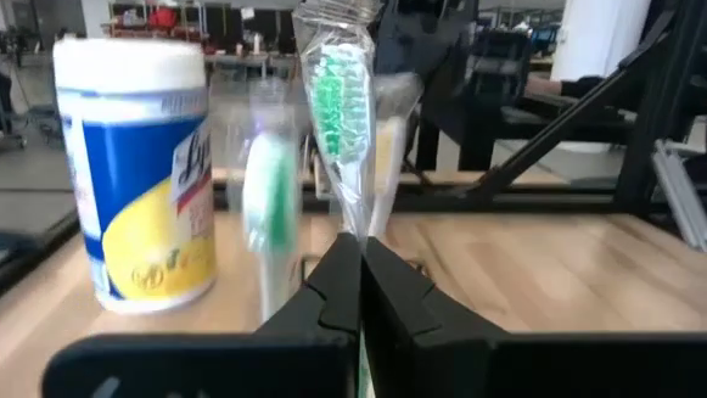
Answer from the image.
the white cap @ (x=102, y=65)_width - 3.7 centimeters
distance camera to the white cap @ (x=102, y=65) - 26.8 centimeters
